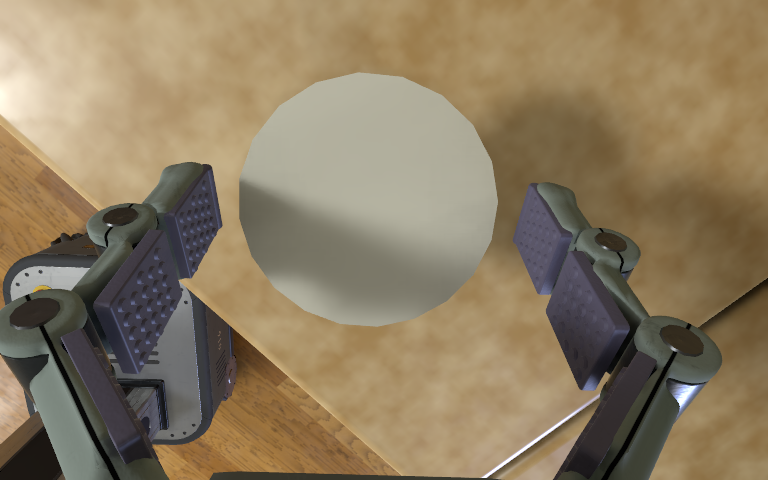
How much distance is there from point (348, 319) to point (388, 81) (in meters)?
0.076

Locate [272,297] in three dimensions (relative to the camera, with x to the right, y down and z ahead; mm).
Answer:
(-57, 29, 227)

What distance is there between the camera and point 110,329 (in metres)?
0.091

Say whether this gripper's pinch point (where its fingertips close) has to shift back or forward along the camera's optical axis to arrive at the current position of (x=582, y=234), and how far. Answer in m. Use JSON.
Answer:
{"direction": "back", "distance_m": 0.024}

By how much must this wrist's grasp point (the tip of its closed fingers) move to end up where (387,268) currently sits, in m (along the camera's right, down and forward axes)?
(0.005, 0.018, 0.004)

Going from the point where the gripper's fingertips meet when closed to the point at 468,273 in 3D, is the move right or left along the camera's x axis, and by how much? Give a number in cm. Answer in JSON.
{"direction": "right", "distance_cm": 3.1}

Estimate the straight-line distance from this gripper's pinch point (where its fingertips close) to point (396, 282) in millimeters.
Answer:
25

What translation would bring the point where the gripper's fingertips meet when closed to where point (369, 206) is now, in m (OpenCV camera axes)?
(0.000, -0.001, -0.002)

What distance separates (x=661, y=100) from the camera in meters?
0.204

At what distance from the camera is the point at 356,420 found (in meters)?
0.250

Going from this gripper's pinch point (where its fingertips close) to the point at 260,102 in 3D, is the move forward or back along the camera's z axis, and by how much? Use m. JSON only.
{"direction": "forward", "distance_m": 0.060}

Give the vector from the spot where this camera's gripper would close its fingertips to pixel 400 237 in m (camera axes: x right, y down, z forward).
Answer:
(0.009, 0.008, 0.001)

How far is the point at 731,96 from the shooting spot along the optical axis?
204 millimetres

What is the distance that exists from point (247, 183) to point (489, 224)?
0.075 m

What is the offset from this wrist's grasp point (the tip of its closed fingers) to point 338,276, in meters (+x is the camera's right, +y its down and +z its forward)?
(-0.011, 0.021, 0.005)

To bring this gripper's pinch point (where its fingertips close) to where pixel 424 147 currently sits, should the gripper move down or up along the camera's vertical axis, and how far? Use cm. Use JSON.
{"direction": "up", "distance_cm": 1.9}

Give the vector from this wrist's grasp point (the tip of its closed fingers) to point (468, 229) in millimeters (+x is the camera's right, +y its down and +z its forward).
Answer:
(31, 6, 1)

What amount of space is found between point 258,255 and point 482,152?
0.250 feet

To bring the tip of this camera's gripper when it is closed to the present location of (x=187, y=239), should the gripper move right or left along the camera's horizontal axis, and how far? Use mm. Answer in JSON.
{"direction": "left", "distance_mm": 49}

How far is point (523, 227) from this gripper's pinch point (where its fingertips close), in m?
0.049
